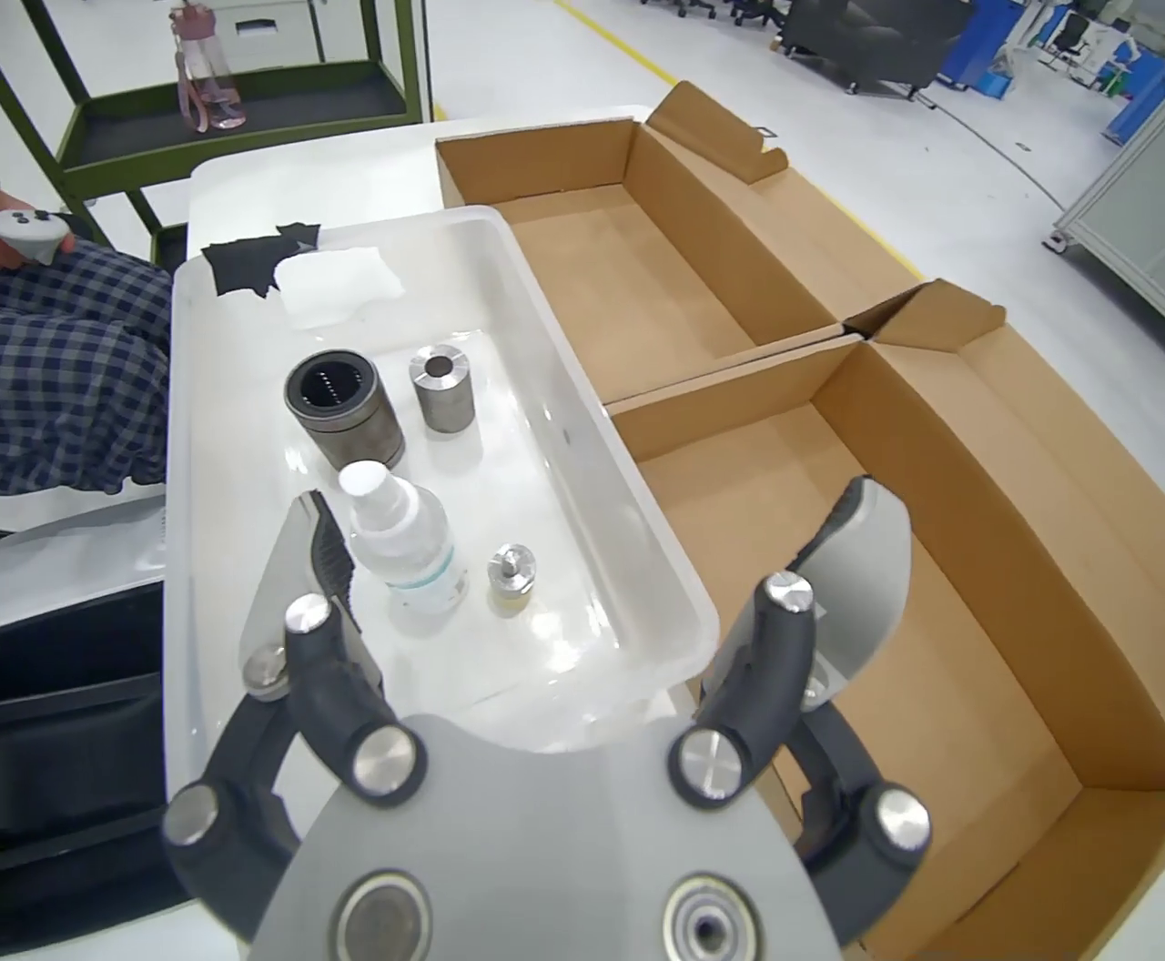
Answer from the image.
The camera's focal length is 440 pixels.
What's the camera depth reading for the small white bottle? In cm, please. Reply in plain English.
It's about 16 cm away.
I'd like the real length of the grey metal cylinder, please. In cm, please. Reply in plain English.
6 cm, roughly.
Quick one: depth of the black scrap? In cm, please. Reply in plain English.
Approximately 25 cm.
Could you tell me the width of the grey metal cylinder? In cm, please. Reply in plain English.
Around 3 cm, I'd say.
